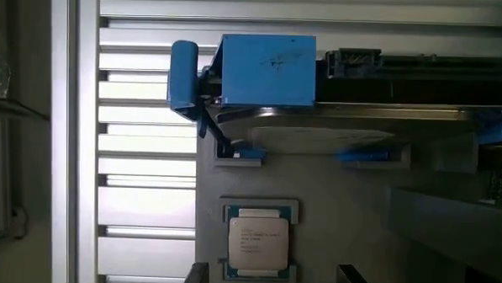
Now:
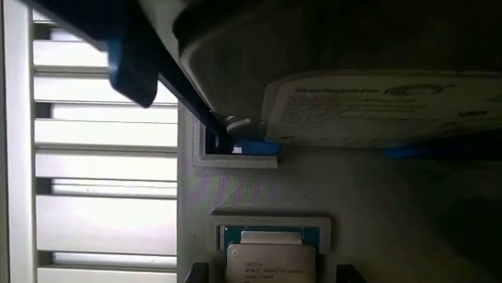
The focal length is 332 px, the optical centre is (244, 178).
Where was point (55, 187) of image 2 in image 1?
[110, 181]
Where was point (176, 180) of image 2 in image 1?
[195, 176]
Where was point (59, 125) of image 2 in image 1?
[115, 138]
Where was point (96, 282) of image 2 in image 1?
[138, 247]
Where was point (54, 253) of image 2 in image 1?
[108, 226]
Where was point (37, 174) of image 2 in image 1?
[99, 172]
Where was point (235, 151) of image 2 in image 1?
[235, 155]
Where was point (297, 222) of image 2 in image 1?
[276, 203]
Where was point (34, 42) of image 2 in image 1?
[99, 83]
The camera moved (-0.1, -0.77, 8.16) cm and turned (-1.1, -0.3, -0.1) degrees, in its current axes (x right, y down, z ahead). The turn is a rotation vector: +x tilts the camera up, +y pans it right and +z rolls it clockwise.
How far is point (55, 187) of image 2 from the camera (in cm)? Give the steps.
In image 1: (110, 181)
Lens distortion: small
With the camera's turn undone = (110, 181) rotated by (1.1, 0.3, 0.1) degrees = (112, 174)
Disparity in x = 112 - 55 = 57 px
Pixels from centre = 112 - 244 = -132 px
Depth = (focal length * move right - pixels from centre * move ahead) / disparity = (332 * (-0.1) - (-132) * 8.16) / 57 = (-33.2 - (-1077.12)) / 57 = 1043.92 / 57 = 18.3 cm
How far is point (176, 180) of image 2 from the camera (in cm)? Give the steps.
In image 1: (195, 176)
Lens distortion: small
With the camera's turn undone = (195, 176) rotated by (1.1, 0.3, 0.1) degrees = (197, 170)
Disparity in x = 197 - 176 = 21 px
Pixels from centre = 197 - 244 = -47 px
Depth = (focal length * move right - pixels from centre * move ahead) / disparity = (332 * (-0.1) - (-47) * 8.16) / 21 = (-33.2 - (-383.52)) / 21 = 350.32 / 21 = 16.7 cm
